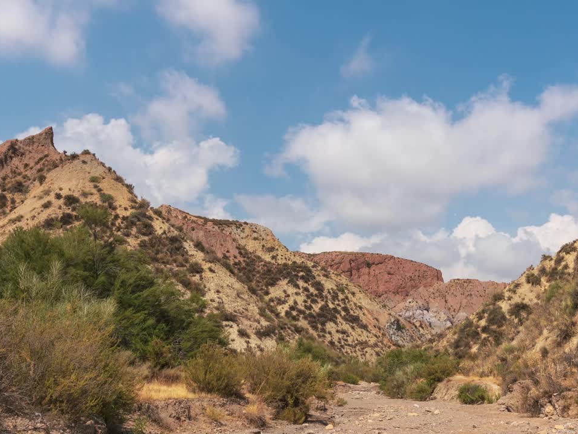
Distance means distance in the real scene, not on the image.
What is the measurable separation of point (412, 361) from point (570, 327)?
16.8 metres

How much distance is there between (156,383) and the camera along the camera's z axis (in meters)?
15.4

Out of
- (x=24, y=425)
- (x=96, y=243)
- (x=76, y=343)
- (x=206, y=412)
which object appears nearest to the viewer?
(x=24, y=425)

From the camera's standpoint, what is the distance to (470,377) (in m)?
25.1

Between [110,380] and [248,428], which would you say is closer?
[110,380]

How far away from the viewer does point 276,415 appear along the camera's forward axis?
1578 centimetres

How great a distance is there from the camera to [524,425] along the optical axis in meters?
12.2

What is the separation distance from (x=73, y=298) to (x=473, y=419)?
40.0ft

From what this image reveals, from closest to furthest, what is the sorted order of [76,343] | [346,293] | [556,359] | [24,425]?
[24,425], [76,343], [556,359], [346,293]

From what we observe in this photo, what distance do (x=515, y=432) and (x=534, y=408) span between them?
398 cm

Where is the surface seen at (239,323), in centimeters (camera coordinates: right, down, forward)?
(-398, 869, 3818)

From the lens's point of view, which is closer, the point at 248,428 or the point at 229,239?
the point at 248,428

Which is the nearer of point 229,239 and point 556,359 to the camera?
point 556,359

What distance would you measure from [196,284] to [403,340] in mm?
39136

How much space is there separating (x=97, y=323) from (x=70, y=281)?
274 inches

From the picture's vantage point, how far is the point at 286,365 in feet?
54.8

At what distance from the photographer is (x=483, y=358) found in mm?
27291

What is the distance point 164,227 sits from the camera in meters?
46.6

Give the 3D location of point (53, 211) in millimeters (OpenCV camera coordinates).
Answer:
(-20961, -446, 42119)

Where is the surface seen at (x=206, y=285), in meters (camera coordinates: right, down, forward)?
(-7.31, 6.09, 41.85)

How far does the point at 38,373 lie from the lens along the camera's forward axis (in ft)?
27.0

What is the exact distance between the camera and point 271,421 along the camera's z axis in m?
15.2

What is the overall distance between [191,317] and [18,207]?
3120 cm
